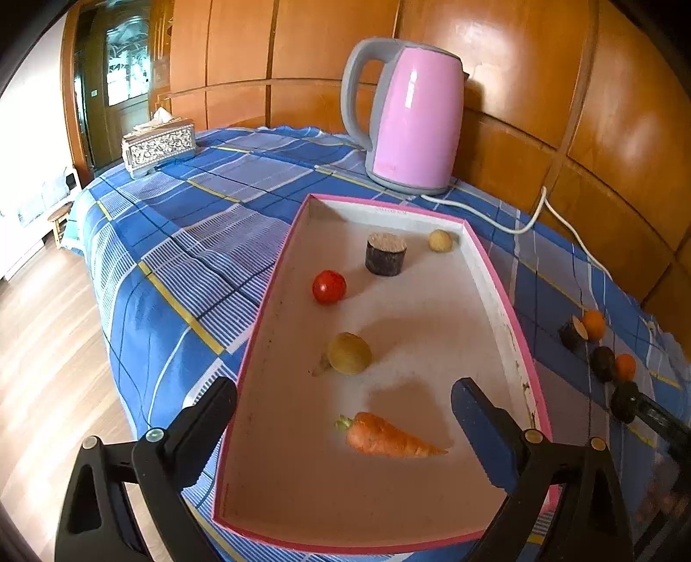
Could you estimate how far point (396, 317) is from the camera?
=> 7.9 inches
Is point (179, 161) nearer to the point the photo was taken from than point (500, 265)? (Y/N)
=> N
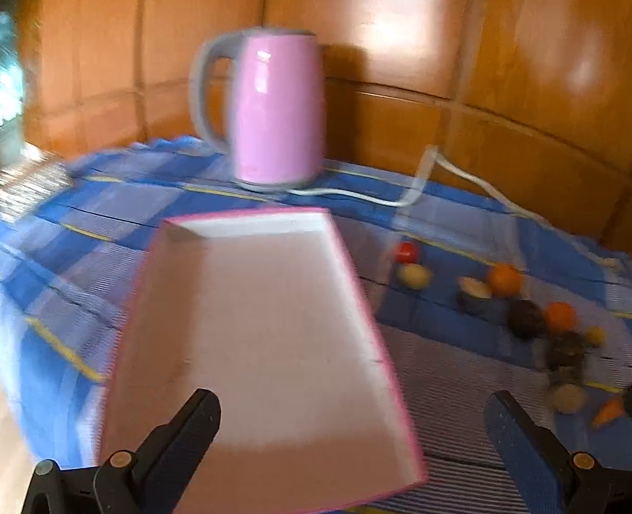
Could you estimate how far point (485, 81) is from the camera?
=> 16.3 inches
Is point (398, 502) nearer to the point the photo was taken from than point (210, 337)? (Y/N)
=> Y
